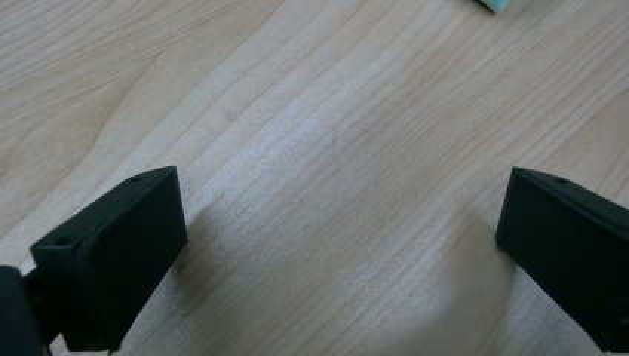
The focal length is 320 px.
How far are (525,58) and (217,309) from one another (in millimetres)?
140

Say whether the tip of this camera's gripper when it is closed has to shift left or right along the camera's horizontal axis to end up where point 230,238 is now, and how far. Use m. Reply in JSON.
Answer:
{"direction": "left", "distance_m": 0.035}

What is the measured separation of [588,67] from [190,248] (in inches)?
6.15

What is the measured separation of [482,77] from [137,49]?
0.437ft

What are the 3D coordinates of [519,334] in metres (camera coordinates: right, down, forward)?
(0.055, 0.042, 0.085)

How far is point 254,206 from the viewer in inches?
3.93

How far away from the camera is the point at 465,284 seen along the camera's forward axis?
0.296ft

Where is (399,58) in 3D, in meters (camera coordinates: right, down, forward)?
(0.033, -0.046, 0.123)

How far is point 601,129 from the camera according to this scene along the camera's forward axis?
110 mm

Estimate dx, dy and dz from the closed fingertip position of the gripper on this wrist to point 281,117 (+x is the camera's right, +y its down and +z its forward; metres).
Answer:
(-0.022, -0.023, 0.001)

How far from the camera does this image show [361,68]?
0.12 metres

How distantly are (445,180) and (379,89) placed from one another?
1.59 inches

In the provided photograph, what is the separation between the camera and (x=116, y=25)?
0.13 metres

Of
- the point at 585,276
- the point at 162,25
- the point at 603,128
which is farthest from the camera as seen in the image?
the point at 162,25

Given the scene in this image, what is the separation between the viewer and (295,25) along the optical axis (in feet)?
0.43

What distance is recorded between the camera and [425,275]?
9.1cm

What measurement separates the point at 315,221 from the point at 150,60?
9.0cm

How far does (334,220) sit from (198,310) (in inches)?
1.80

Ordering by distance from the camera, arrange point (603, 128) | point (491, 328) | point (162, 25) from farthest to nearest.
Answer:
1. point (162, 25)
2. point (603, 128)
3. point (491, 328)

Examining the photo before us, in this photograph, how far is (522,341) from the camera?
0.08m

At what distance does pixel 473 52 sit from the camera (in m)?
0.12

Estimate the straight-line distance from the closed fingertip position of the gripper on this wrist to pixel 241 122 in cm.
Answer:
4.1

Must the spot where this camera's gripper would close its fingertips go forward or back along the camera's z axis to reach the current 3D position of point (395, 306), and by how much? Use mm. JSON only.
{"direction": "back", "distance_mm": 23}

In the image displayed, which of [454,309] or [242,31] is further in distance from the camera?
[242,31]

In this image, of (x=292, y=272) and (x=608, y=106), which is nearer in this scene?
(x=292, y=272)

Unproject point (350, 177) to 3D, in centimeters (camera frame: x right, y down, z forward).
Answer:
(1.2, 0.0, 10.4)

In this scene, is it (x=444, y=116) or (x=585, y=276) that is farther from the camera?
(x=444, y=116)
